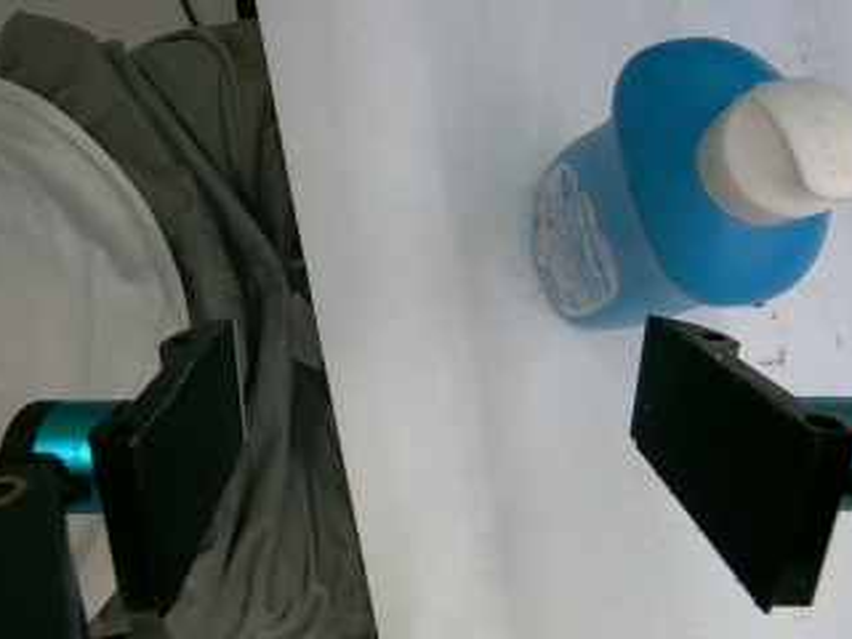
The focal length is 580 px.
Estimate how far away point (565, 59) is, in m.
0.32
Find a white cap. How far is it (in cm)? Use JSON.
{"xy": [784, 145], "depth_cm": 12.5}
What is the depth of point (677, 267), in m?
0.17
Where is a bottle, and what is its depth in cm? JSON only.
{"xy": [685, 198], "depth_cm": 16.1}
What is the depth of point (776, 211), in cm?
13.7
